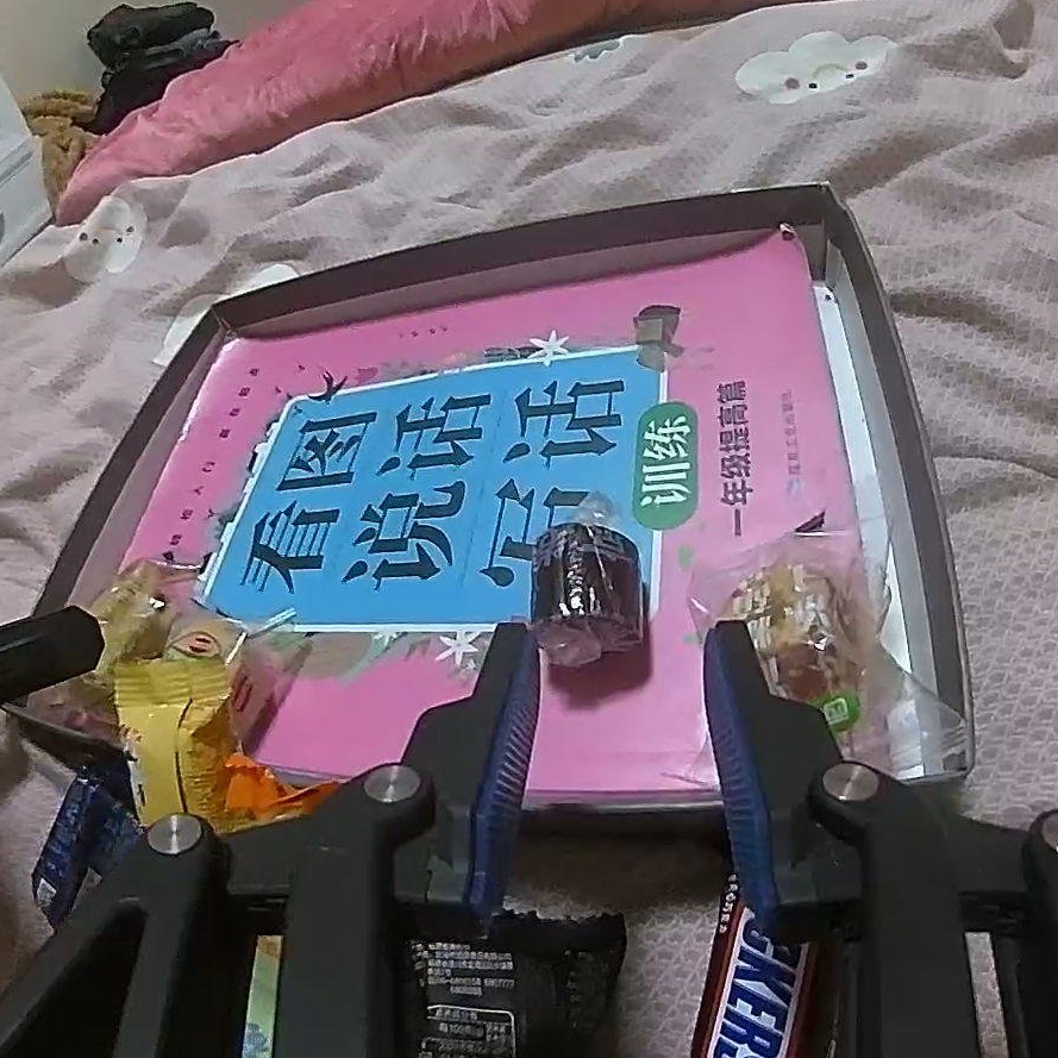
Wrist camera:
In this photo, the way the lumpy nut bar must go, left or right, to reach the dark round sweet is left.
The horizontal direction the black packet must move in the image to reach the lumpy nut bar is right.
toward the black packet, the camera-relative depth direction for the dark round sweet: closer
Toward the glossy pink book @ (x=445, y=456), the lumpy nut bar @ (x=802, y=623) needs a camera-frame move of 9.7 cm to the left, 3.2 cm up and 11.0 cm forward.
